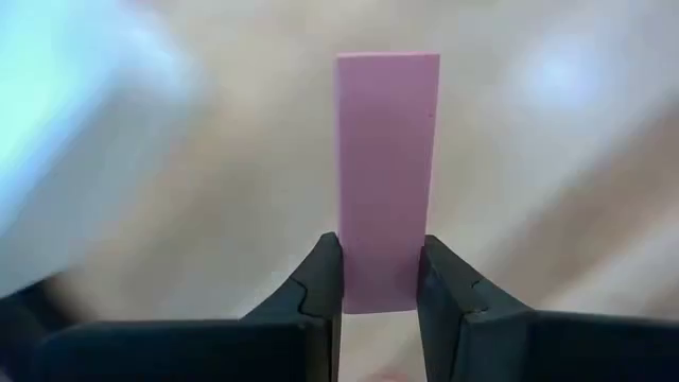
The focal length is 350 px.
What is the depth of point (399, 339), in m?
0.19
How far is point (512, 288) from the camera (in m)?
0.17
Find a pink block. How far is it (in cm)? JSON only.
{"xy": [385, 159], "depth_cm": 8.6}
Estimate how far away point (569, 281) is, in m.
0.17
